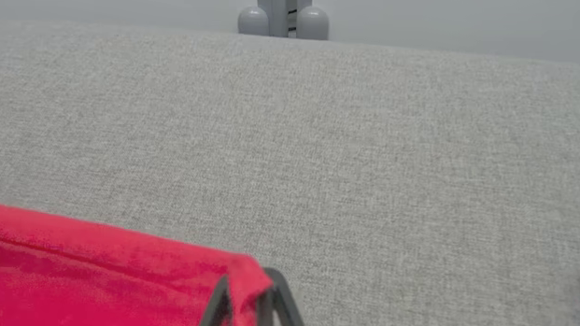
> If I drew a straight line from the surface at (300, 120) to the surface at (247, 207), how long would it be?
6.6 cm
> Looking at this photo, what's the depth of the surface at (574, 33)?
51.4 cm
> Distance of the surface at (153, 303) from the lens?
15.2 cm
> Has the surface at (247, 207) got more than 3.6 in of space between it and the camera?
yes
